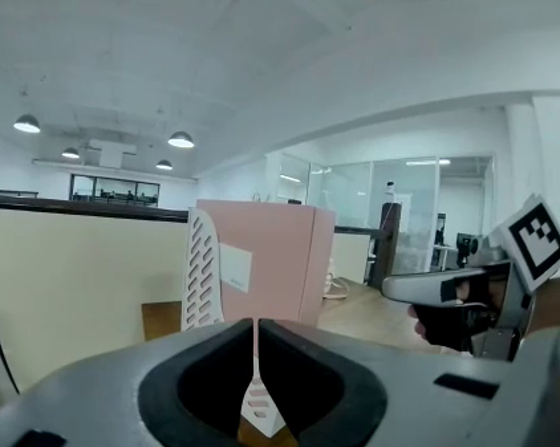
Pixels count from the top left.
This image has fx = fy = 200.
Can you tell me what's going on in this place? A gripper with dark fingers is pointed at a pink and white box-like object in a bright, white-walled indoor space. Dome-shaped lamps hang from the ceiling, and there are glass partitions in the background. On the right, a hand is near another device with a black and white square marker on it.
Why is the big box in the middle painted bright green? It's actually pink, not green.
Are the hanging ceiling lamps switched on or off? They're on.
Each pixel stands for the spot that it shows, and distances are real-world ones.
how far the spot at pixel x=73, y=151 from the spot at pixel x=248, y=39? about 5.79 m
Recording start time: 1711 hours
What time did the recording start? 1711 hours
